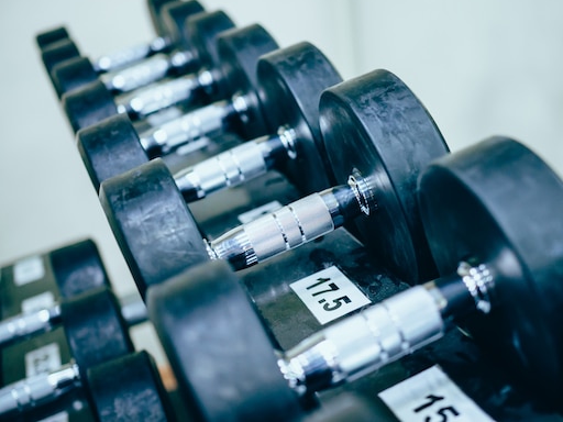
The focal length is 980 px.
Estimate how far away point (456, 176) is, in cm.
61.1
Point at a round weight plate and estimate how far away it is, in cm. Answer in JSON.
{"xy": [525, 263], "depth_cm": 59.0}
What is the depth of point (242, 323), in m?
0.566
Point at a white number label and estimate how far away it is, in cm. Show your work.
Position in the image: (329, 295)
Opposite edges: (289, 286), (370, 302)
Apparent size = sqrt((370 - 289)**2 + (302 - 286)**2) = 83 px
Physical size ~ 6.1 cm
Depth = focal length * physical size / apparent size = 980 * 6.1 / 83 = 72.0 cm
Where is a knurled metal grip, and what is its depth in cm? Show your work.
Position in the image: (365, 342)
Opposite edges: (286, 377), (438, 309)
Apparent size = sqrt((438 - 286)**2 + (377 - 309)**2) = 167 px
Physical size ~ 10.5 cm
Depth = focal length * physical size / apparent size = 980 * 10.5 / 167 = 61.6 cm
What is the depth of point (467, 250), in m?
0.646
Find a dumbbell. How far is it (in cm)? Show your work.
Position in the image: (357, 159)
Opposite edges: (120, 245), (446, 150)
Apparent size = sqrt((446 - 120)**2 + (245 - 150)**2) = 340 px
Physical size ~ 24.3 cm
Depth = focal length * physical size / apparent size = 980 * 24.3 / 340 = 70.0 cm
